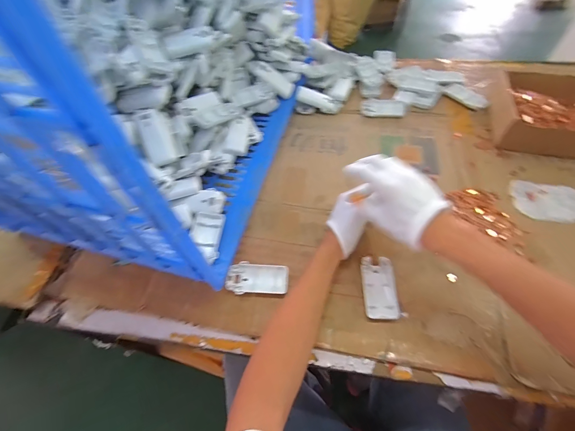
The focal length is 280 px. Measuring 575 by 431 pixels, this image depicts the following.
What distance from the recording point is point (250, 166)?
0.549m

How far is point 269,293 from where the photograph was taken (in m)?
0.437

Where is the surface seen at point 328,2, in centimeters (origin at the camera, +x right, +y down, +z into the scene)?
(26.0, -134.2, 174.6)

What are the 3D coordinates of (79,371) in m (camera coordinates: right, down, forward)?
(-1.036, 0.780, 1.383)

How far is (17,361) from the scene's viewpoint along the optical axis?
1196 millimetres

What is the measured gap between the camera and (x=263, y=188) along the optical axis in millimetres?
539

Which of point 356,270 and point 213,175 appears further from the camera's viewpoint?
point 213,175

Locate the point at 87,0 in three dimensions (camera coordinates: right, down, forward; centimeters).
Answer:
(-32.7, -35.1, 45.3)

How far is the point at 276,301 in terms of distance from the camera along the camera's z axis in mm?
432

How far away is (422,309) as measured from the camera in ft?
1.361

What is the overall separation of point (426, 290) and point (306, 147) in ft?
1.167

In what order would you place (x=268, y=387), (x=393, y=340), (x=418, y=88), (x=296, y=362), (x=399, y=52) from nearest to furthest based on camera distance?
(x=268, y=387), (x=296, y=362), (x=393, y=340), (x=418, y=88), (x=399, y=52)

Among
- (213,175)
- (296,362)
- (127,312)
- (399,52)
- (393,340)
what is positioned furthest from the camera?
(399,52)

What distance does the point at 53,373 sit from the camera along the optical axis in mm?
1308

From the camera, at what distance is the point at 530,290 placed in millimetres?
299

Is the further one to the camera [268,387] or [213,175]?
[213,175]

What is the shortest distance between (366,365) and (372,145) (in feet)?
1.341

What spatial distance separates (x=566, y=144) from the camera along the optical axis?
514 millimetres

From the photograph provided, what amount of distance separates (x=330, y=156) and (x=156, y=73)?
0.348 m

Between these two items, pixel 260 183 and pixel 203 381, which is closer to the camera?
pixel 260 183

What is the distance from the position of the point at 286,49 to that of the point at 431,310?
610mm

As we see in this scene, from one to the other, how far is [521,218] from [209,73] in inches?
24.62

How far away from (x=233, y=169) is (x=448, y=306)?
0.431 meters
